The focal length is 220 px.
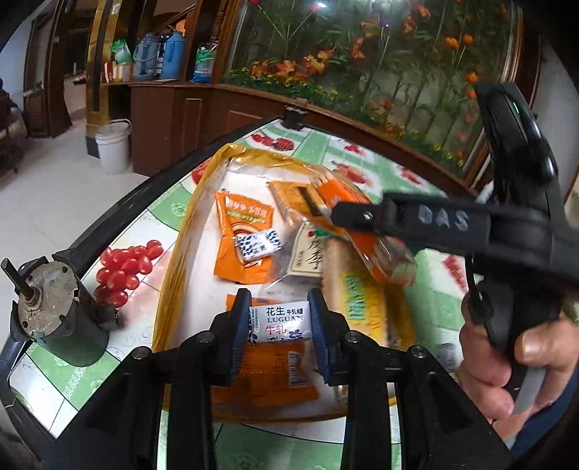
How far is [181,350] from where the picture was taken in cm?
6.7

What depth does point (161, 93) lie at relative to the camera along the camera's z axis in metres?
1.028

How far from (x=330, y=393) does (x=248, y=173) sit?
27.5cm

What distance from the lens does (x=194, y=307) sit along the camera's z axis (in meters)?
0.155

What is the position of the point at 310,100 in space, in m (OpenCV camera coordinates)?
(0.190, -0.810, 1.137)

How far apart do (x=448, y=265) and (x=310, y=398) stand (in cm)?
32.5

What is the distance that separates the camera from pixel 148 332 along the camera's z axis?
0.132 m

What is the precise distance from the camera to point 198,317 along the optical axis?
0.151 meters

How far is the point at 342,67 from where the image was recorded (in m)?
0.959

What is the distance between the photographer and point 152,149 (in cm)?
130.1

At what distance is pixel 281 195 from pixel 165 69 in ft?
4.973

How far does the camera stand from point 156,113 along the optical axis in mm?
1125

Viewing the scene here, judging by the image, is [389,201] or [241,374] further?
[241,374]

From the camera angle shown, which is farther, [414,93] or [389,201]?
[414,93]

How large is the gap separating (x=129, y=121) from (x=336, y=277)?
1940mm

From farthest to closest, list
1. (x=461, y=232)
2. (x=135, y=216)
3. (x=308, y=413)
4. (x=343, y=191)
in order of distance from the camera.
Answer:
(x=135, y=216), (x=343, y=191), (x=308, y=413), (x=461, y=232)

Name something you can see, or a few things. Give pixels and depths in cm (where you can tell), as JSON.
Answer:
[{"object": "small white nougat candy packet", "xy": [279, 323], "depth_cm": 11.1}, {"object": "small black-and-white candy", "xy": [258, 244], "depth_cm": 18.5}, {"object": "orange sachet", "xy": [229, 264], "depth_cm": 17.3}, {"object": "yellow tray", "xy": [170, 281], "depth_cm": 12.4}, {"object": "small motor-like cylinder", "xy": [54, 322]}, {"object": "green-labelled cracker pack", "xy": [356, 300], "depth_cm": 13.8}]

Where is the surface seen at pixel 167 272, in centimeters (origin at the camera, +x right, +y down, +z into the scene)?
(-6.8, 2.2, 12.5)
